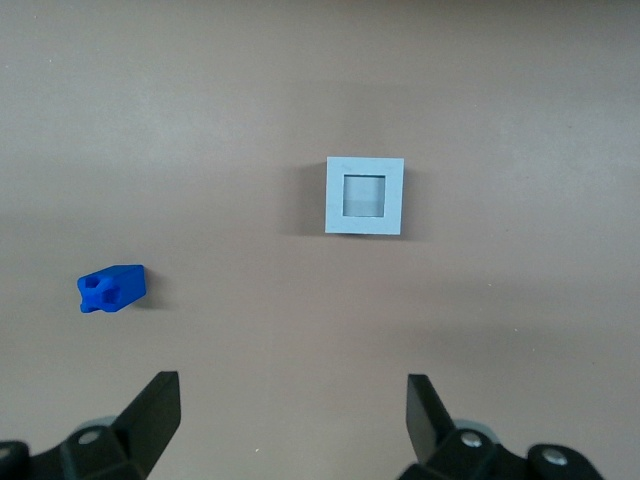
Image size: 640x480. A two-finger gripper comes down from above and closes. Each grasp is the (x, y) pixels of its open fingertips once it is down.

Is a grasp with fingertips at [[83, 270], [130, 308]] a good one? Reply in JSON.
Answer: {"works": true}

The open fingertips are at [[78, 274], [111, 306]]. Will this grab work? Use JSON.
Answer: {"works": false, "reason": "finger_hits_object"}

